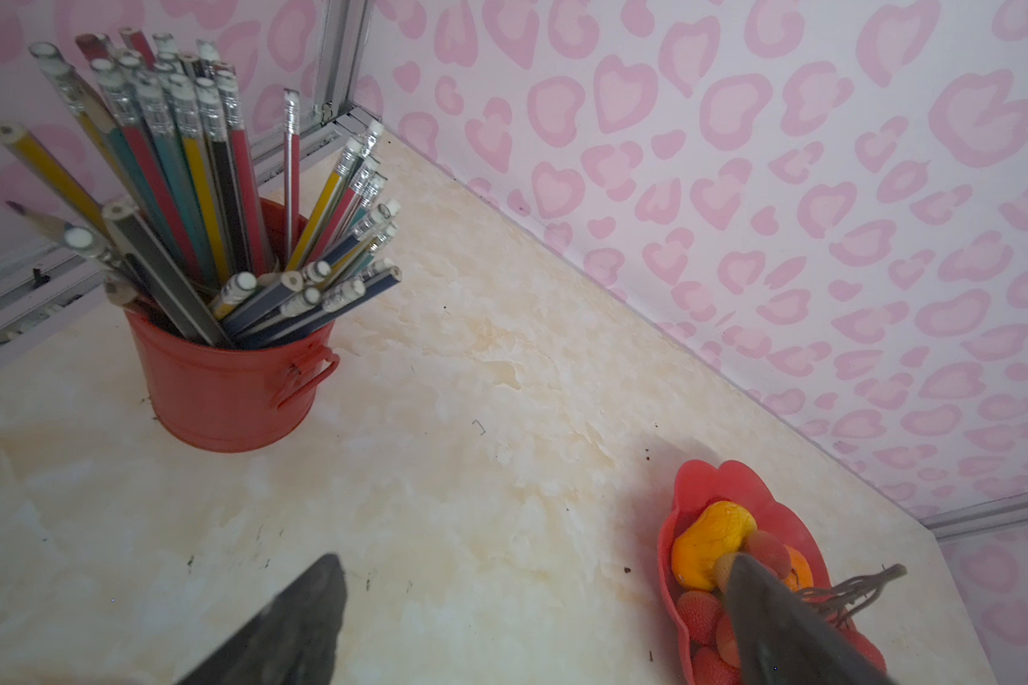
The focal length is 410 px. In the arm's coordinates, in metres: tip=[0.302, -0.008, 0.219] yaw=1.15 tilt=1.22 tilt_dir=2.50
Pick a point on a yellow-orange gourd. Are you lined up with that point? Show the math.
Yellow-orange gourd: pixel (714, 536)
Going straight down, the gripper lands at: (339, 658)
Offset right in the image ≈ 0.295 m
Offset up in the image ≈ 0.092 m
Image right, in the arm's axes = (cos(yaw), sin(yaw)) = (cos(1.15), sin(1.15)) = (0.408, 0.913)
Image up, in the arm's axes = (-sin(yaw), cos(yaw)) = (-0.913, 0.408)
Move = offset right * image right + offset up * image up = 0.295 * (0.408, 0.913) + 0.092 * (-0.913, 0.408) = (0.036, 0.307) m
Goal = tip + move = (0.302, -0.008) + (0.036, 0.307) = (0.338, 0.299) m
Length of the move = sqrt(0.036^2 + 0.307^2) = 0.309 m
Lined up (within 0.02 m)? 0.309 >= 0.02, so no
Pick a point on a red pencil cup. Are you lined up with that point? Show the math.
Red pencil cup: pixel (230, 398)
Going straight down, the gripper lands at: (339, 658)
Offset right in the image ≈ -0.094 m
Offset up in the image ≈ 0.093 m
Image right, in the arm's axes = (cos(yaw), sin(yaw)) = (cos(1.15), sin(1.15)) = (0.408, 0.913)
Image up, in the arm's axes = (-sin(yaw), cos(yaw)) = (-0.913, 0.408)
Move = offset right * image right + offset up * image up = -0.094 * (0.408, 0.913) + 0.093 * (-0.913, 0.408) = (-0.123, -0.048) m
Goal = tip + move = (0.302, -0.008) + (-0.123, -0.048) = (0.179, -0.056) m
Length of the move = sqrt((-0.123)^2 + (-0.048)^2) = 0.132 m
Lined up (within 0.02 m)? 0.132 >= 0.02, so no
